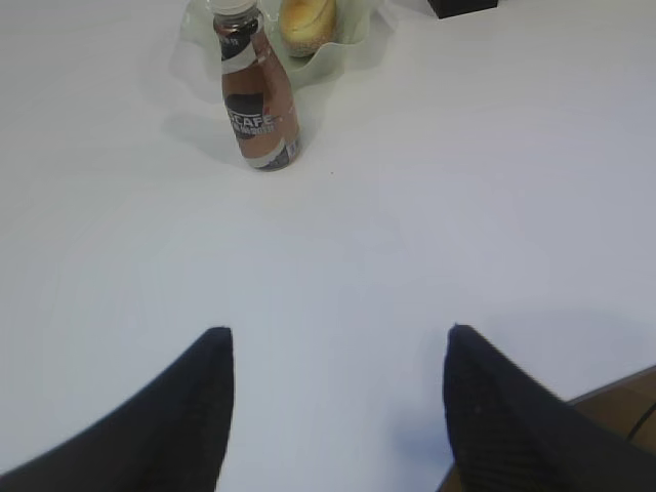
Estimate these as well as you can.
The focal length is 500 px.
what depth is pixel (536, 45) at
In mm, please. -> 542 mm.
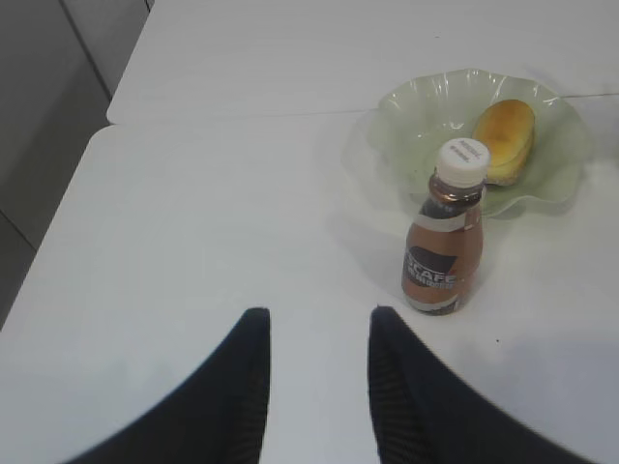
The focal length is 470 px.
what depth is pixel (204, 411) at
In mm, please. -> 74 mm.
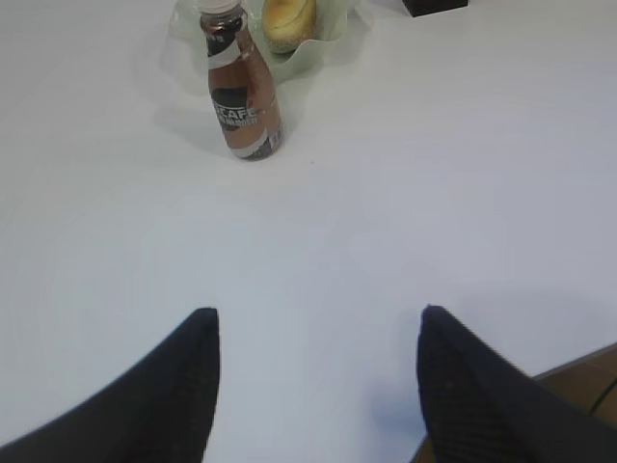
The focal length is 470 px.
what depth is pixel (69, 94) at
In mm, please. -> 572 mm.
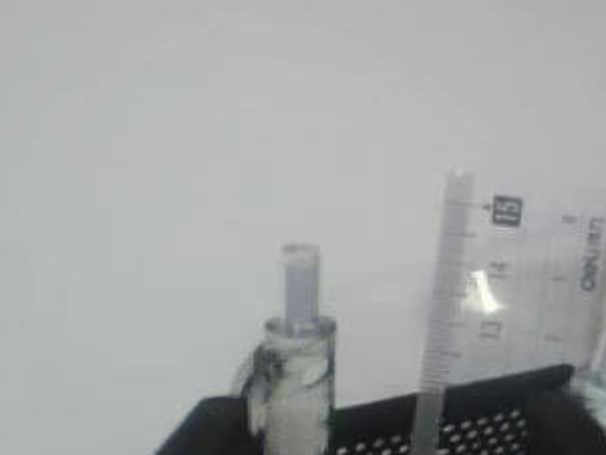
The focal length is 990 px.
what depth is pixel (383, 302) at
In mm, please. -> 357 mm.
